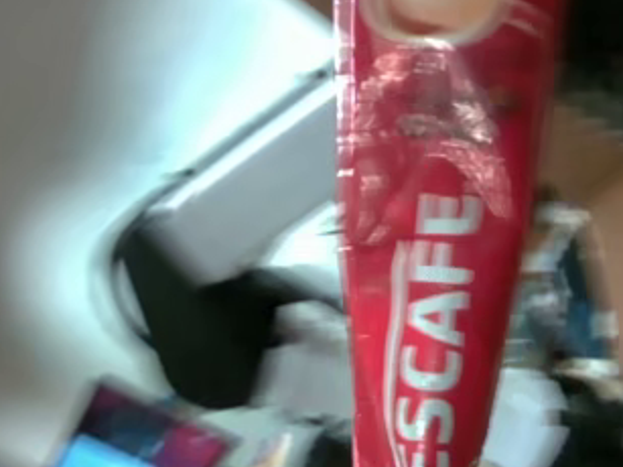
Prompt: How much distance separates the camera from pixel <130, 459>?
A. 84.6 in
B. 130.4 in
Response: B

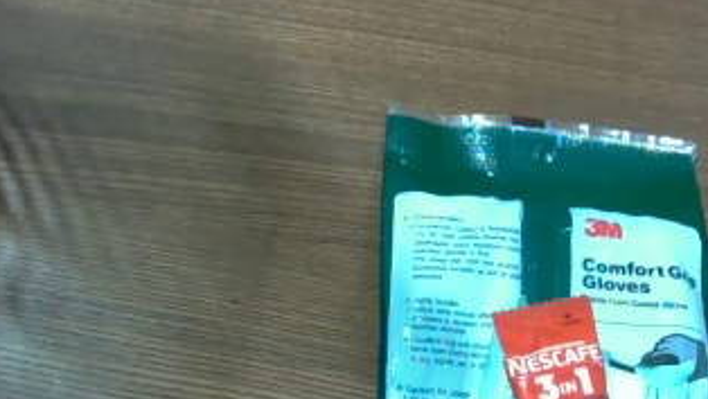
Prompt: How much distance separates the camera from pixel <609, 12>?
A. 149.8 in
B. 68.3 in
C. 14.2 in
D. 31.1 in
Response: C

